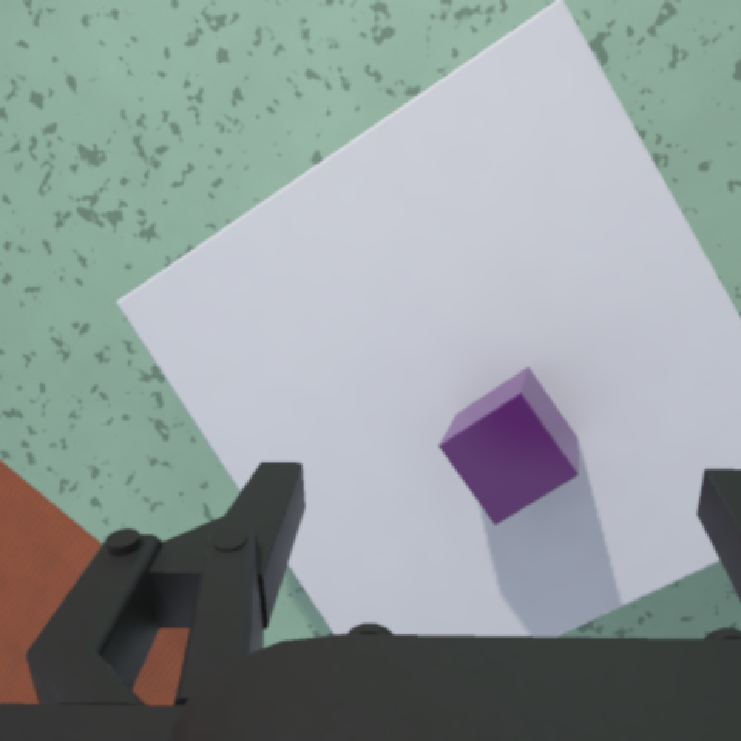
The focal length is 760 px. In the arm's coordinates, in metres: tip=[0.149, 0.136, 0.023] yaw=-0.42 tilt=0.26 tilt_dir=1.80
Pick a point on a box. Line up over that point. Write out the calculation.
Box: at (450, 309)
Spot straight below the gripper: (518, 426)
Error right in the picture ≈ -0.021 m
Error up in the picture ≈ 0.022 m
Picture right, in the arm's axes = (cos(yaw), sin(yaw)) = (cos(-0.42), sin(-0.42)) = (0.913, -0.408)
Picture up, in the arm's axes = (-sin(yaw), cos(yaw)) = (0.408, 0.913)
Move = error right · picture right + error up · picture up = -0.021 · (0.913, -0.408) + 0.022 · (0.408, 0.913) = (-0.010, 0.029) m
Target = tip + move = (0.149, 0.136) + (-0.010, 0.029) = (0.139, 0.165) m
Distance to move = √((-0.010)² + 0.029²) = 0.031 m
Lined up to begin with (within 0.02 m)? 0.031 ≥ 0.02, so no
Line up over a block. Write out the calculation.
Block: at (511, 446)
Spot straight below the gripper: (518, 426)
Error right in the picture ≈ -0.001 m
Error up in the picture ≈ -0.005 m
Picture right, in the arm's axes = (cos(yaw), sin(yaw)) = (cos(-0.42), sin(-0.42)) = (0.913, -0.408)
Picture up, in the arm's axes = (-sin(yaw), cos(yaw)) = (0.408, 0.913)
Move = error right · picture right + error up · picture up = -0.001 · (0.913, -0.408) + (-0.005) · (0.408, 0.913) = (-0.003, -0.004) m
Target = tip + move = (0.149, 0.136) + (-0.003, -0.004) = (0.146, 0.132) m
Distance to move = √((-0.003)² + (-0.004)²) = 0.005 m
Lined up to begin with (within 0.02 m)? 0.005 < 0.02, so yes
